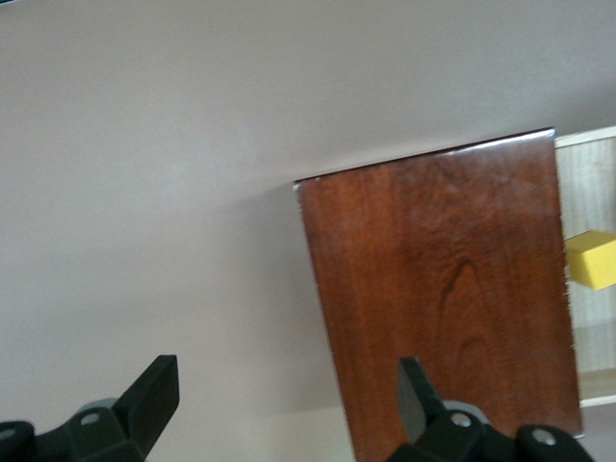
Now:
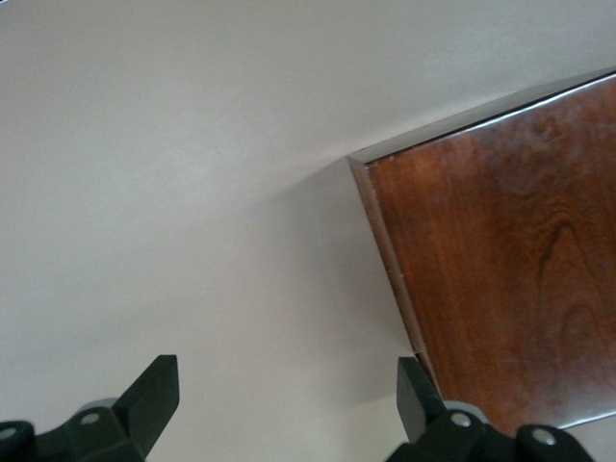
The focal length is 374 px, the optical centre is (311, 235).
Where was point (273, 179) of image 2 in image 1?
[240, 187]
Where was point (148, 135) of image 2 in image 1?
[135, 130]
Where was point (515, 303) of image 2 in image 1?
[417, 328]
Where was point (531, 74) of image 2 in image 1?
[486, 127]
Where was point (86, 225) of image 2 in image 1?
[68, 202]
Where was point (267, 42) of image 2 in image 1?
[251, 65]
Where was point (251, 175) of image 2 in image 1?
[221, 180]
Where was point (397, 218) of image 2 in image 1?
[318, 234]
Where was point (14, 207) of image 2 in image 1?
[7, 176]
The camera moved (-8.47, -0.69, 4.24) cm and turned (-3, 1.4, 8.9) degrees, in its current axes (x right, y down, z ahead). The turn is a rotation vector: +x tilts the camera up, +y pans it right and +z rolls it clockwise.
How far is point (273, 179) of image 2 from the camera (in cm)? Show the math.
In image 1: (240, 187)
Lens distortion: small
Corrected for the turn = (240, 187) rotated by (3, -1.4, -8.9) degrees = (222, 179)
Parallax in x = 222 - 273 = -51 px
Pixels from centre = 222 - 311 = -89 px
Depth = (focal length * move right - pixels from centre * move ahead) / parallax = (374 * (-8.47) - (-89) * 4.24) / (-51) = (-3167.78 - (-377.36)) / (-51) = -2790.42 / (-51) = 54.7 cm
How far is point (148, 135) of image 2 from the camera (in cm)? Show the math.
In image 1: (135, 130)
Lens distortion: small
Corrected for the turn = (135, 130) rotated by (3, -1.4, -8.9) degrees = (105, 137)
Parallax in x = 105 - 148 = -43 px
Pixels from centre = 105 - 311 = -206 px
Depth = (focal length * move right - pixels from centre * move ahead) / parallax = (374 * (-8.47) - (-206) * 4.24) / (-43) = (-3167.78 - (-873.44)) / (-43) = -2294.34 / (-43) = 53.4 cm
